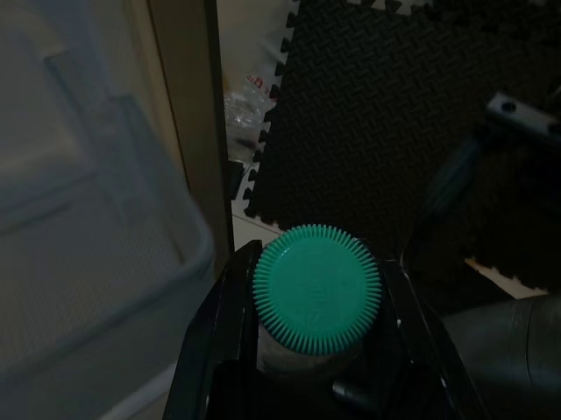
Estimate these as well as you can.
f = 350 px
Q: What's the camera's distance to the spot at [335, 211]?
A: Around 33.7 inches.
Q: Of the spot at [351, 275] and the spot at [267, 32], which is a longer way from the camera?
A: The spot at [267, 32].
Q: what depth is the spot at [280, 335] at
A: Around 3.0 inches.
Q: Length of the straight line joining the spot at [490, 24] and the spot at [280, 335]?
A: Around 32.1 inches.
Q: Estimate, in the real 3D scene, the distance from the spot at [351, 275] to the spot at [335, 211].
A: Around 30.8 inches.
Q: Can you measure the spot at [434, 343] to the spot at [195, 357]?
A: Around 1.9 inches.
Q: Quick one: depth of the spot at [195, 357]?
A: Around 2.7 inches.
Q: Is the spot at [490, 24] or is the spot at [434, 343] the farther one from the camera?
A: The spot at [490, 24].
